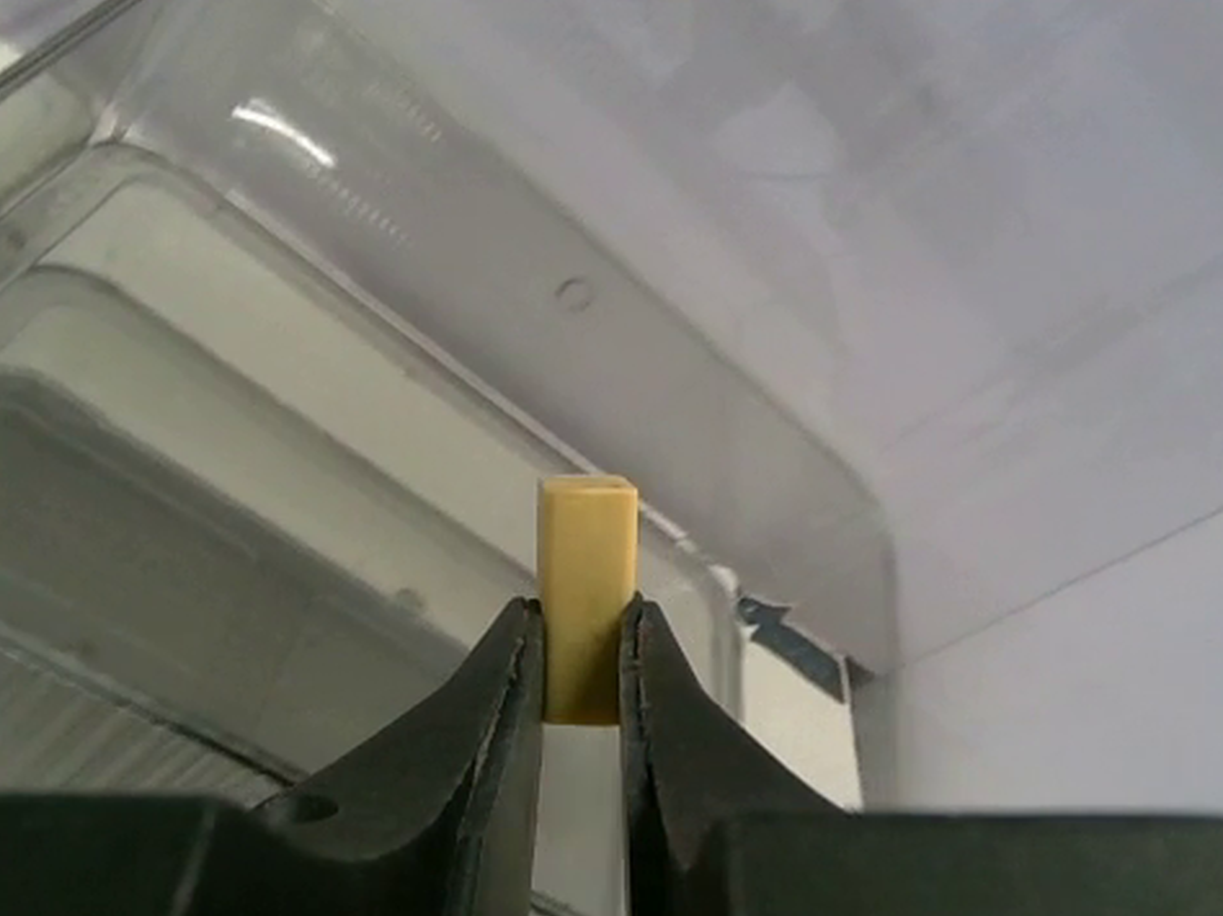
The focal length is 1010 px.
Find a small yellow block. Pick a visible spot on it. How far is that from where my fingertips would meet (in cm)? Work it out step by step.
Where the fingertips would meet: pixel (584, 626), depth ≈ 14.9 cm
Small yellow block: pixel (589, 512), depth ≈ 13.8 cm
Forward = object depth − fingertip depth = 13.8 − 14.9 = -1.1 cm
Right of the fingertips ≈ 0.1 cm
Down from the fingertips ≈ -1.7 cm
Straight-line distance = √(forward² + right² + down²) = √((-1.1)² + 0.1² + (-1.7)²) = 2.0 cm
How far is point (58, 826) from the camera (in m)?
0.034
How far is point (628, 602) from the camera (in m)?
0.140
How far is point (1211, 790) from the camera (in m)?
0.468
